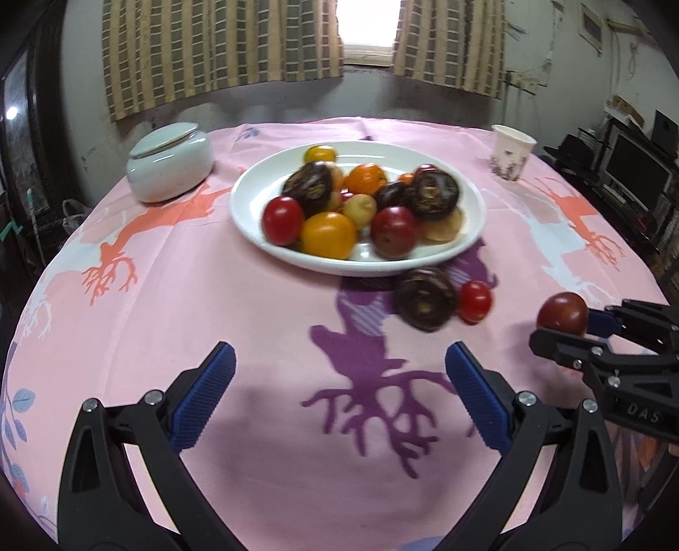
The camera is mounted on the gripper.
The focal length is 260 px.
**Question:** Let me check the distance from the surface at (512, 309) to the surface at (390, 329). (Unit: centimeters) Leave out the unit.
**Answer:** 10.7

**Question:** Determine the additional camera distance of the surface at (358, 136) over the surface at (343, 354). (Unit: centimeters) Leave out the unit.
**Answer:** 26.2

**Question:** what depth is the surface at (151, 354) at
(Unit: centimeters) Leave out the unit.
**Answer:** 14.1

